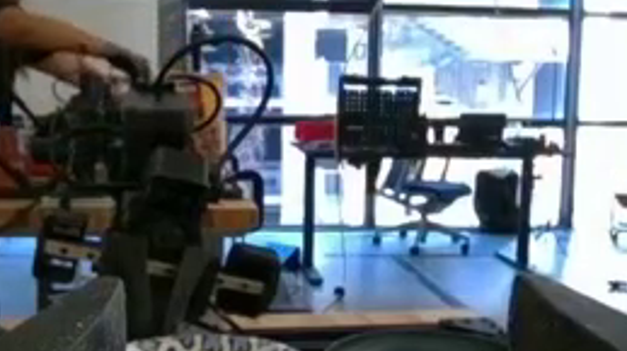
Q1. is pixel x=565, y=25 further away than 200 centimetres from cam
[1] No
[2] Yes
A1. [2] Yes

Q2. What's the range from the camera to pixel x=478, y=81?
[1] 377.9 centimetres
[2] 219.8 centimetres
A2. [1] 377.9 centimetres

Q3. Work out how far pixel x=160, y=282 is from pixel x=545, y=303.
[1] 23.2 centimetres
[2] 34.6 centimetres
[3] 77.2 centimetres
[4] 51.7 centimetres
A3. [4] 51.7 centimetres

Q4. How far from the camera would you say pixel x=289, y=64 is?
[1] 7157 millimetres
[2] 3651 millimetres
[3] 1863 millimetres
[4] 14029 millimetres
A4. [2] 3651 millimetres

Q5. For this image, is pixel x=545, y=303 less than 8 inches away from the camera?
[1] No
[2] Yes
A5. [2] Yes

